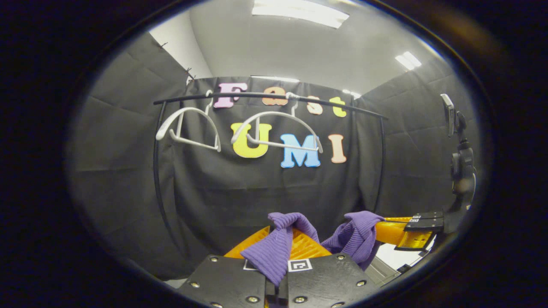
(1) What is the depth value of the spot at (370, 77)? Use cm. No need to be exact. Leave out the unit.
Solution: 174
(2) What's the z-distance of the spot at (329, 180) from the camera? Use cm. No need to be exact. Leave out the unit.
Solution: 106
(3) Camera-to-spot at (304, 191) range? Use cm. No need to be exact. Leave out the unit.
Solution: 103
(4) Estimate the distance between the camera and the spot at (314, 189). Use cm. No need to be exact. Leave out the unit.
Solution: 104
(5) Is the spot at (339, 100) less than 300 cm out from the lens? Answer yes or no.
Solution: Yes
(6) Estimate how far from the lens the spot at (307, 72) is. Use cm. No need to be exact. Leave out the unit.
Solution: 223
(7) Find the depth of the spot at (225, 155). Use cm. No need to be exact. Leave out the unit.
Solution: 99
